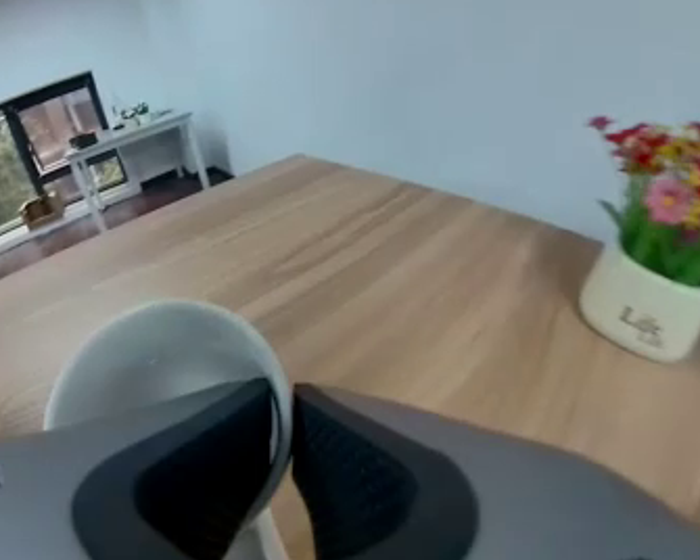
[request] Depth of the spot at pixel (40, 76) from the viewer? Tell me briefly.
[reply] The spot at pixel (40, 76) sits about 1.623 metres away.
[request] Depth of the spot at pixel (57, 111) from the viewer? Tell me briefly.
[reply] The spot at pixel (57, 111) sits about 1.987 metres away.
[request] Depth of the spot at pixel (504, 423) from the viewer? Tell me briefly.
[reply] The spot at pixel (504, 423) sits about 0.238 metres away.
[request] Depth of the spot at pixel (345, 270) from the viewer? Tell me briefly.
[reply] The spot at pixel (345, 270) sits about 0.392 metres away.
